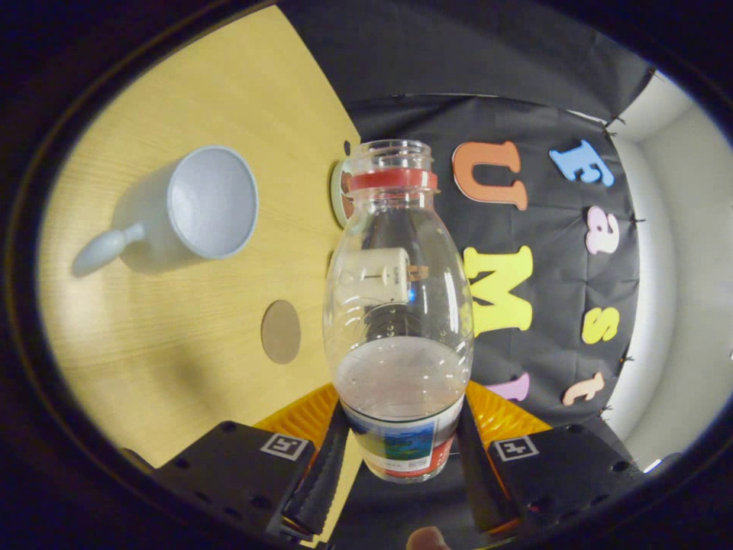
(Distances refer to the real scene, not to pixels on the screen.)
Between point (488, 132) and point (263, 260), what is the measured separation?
1018mm

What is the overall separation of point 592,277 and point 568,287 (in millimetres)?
165

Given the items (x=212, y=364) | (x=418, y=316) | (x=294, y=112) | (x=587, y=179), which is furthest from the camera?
(x=587, y=179)

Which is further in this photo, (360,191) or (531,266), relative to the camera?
(531,266)

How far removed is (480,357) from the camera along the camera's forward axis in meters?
0.82

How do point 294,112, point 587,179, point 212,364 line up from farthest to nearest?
point 587,179 > point 294,112 > point 212,364

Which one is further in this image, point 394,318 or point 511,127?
point 511,127

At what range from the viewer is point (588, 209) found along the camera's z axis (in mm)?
752

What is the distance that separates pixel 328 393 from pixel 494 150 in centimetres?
107.2

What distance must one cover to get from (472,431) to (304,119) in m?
0.63

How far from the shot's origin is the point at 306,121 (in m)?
0.45

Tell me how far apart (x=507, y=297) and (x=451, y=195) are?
472 millimetres

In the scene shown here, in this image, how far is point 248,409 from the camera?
259 millimetres

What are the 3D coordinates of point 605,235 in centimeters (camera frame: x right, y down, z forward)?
(108.1, -23.2, 74.4)

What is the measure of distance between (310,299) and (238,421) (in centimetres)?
29.5

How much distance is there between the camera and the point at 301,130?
439 mm

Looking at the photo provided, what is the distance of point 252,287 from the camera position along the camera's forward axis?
1.055 ft

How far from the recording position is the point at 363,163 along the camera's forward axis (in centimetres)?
8.7

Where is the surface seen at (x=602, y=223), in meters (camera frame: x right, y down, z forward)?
(1.065, -0.298, 0.744)

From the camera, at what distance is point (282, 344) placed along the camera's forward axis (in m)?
0.37

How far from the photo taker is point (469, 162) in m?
0.81

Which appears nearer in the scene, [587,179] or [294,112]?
[294,112]

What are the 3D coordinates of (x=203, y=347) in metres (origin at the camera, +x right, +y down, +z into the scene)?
(-0.184, 0.087, 0.222)
